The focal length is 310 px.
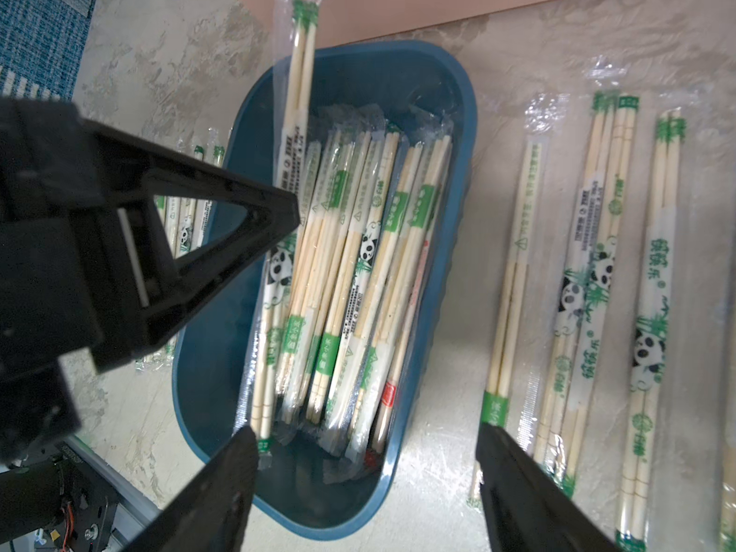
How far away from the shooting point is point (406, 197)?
0.213 m

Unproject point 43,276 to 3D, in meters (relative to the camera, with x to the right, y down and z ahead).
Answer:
(-0.076, 0.000, 0.073)

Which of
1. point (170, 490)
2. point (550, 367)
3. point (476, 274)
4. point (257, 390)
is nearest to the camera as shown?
point (257, 390)

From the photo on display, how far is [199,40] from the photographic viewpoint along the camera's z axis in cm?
36.6

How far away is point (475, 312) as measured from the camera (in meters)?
0.196

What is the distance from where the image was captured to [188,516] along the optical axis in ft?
0.214

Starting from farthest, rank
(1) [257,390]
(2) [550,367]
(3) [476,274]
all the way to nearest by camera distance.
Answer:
(3) [476,274]
(2) [550,367]
(1) [257,390]

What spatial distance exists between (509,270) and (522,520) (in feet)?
0.437

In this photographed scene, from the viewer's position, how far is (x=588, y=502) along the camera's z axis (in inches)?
6.41

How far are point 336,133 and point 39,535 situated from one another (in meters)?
0.508

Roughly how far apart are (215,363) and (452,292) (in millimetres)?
175

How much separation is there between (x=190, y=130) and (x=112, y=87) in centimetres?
21.7

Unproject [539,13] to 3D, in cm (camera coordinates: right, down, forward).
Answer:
(11.1, -15.8, 20.2)

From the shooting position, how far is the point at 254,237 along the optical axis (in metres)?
0.128

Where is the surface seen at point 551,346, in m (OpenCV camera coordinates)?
(0.102, 0.036, 0.176)

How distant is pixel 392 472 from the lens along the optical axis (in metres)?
0.142

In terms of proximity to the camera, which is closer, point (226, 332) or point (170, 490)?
point (226, 332)

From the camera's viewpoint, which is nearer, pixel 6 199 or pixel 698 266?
pixel 6 199

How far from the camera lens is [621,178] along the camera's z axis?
0.553 feet

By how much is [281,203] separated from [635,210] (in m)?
0.182

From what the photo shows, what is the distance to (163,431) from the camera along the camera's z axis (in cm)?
31.0

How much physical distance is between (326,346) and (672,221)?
0.208 meters
